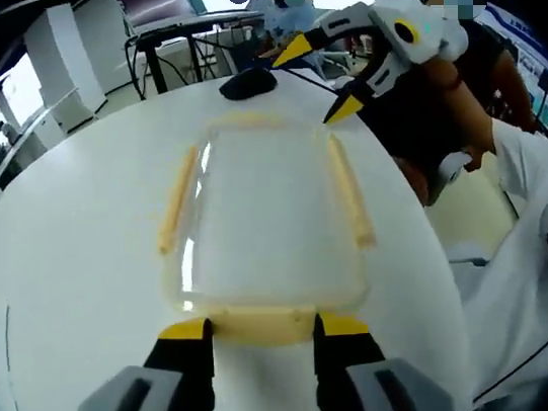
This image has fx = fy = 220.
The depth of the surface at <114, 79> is 273.7 cm.
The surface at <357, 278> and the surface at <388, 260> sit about 3.0 cm from each other.
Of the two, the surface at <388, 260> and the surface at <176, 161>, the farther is the surface at <176, 161>.
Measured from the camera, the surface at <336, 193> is 17.7 cm away.
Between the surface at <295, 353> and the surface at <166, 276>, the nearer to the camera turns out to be the surface at <295, 353>.
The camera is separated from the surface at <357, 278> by 13.2 cm.
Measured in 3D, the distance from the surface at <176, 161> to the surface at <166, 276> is 13.1 cm.
